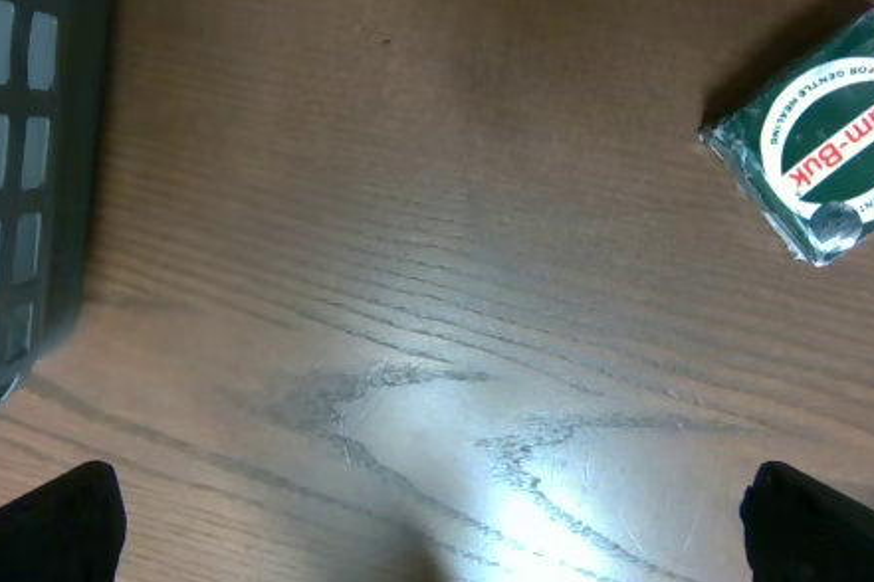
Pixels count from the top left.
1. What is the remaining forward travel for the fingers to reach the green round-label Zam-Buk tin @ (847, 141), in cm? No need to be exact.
Approximately 14 cm.
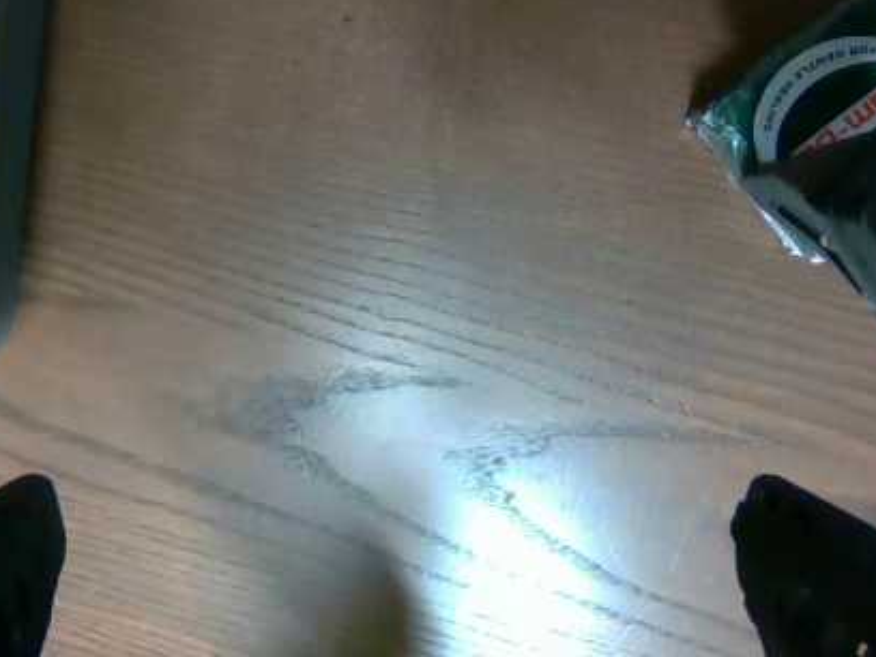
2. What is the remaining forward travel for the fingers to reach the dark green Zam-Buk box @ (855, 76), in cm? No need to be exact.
Approximately 15 cm.
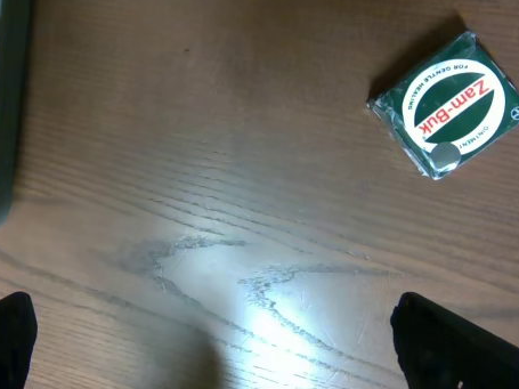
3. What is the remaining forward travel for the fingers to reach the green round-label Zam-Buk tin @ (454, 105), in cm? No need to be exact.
Approximately 14 cm.
